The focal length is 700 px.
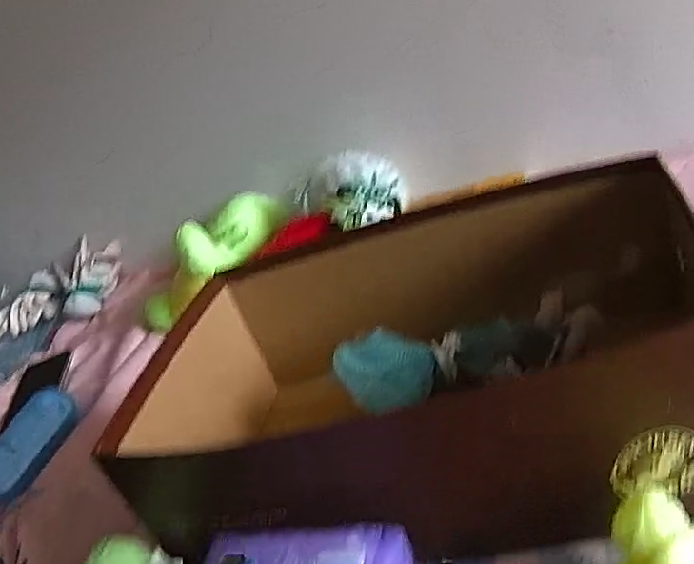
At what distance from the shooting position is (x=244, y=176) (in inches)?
33.70

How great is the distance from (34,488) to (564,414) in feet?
1.653

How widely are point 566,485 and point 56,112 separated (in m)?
0.843

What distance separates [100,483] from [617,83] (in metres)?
0.613

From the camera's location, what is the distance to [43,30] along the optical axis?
2.745 feet

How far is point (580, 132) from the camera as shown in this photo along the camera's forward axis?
69.7cm

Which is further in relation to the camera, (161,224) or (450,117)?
(161,224)

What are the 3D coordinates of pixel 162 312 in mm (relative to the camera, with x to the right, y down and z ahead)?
(-206, 30, 777)

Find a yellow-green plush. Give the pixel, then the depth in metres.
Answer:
[679,561], 0.236 metres

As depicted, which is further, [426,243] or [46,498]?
[46,498]

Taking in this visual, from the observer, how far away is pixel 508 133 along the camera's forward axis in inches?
28.55

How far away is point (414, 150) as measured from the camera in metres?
0.771

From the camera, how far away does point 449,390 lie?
1.492 ft

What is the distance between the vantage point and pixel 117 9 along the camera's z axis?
2.594ft

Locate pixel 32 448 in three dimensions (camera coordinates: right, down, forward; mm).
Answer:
(-313, 156, 643)

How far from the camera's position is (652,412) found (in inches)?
10.45

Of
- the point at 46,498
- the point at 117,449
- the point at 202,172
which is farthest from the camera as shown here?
the point at 202,172

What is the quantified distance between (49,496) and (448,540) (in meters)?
0.404

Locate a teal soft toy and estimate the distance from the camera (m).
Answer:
(379, 371), 0.445 m

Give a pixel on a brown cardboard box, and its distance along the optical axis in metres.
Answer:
(469,485), 0.298 metres
